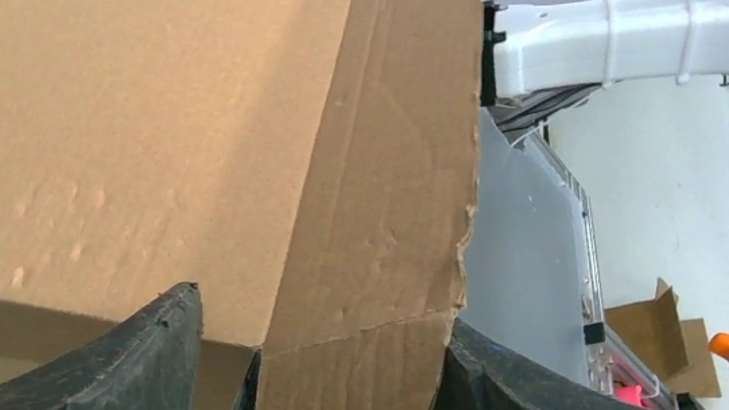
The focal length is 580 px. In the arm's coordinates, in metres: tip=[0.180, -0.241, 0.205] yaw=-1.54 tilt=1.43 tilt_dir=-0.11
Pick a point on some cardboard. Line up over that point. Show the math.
Cardboard: pixel (148, 103)
Where the gripper would land: (259, 311)
Offset right in the picture ≈ -0.022 m
Offset up in the picture ≈ 0.083 m
Picture right, in the arm's axes = (cos(yaw), sin(yaw)) = (cos(-1.54), sin(-1.54)) = (0.031, -1.000)
Picture up, in the arm's axes = (-sin(yaw), cos(yaw)) = (1.000, 0.031)
Move = offset right × picture right + offset up × picture up = -0.022 × (0.031, -1.000) + 0.083 × (1.000, 0.031) = (0.082, 0.025) m
New position = tip + move = (0.180, -0.241) + (0.082, 0.025) = (0.262, -0.216) m
Distance to move = √(0.082² + 0.025²) = 0.086 m
Lined up to begin with (within 0.02 m)? 0.086 ≥ 0.02, so no
